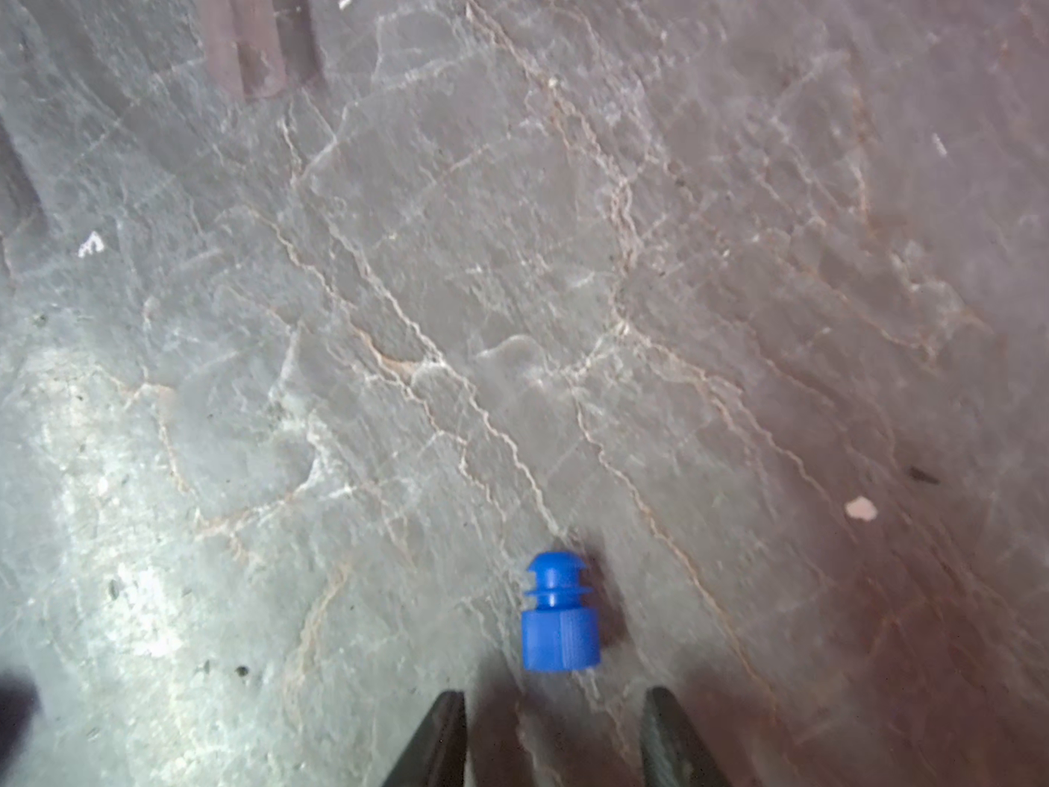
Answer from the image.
breadth of the blue stopper at pixel column 562, row 629 (centimetres):
1.4
the blue stopper at pixel column 562, row 629 distance from viewpoint (centimetres):
9.7
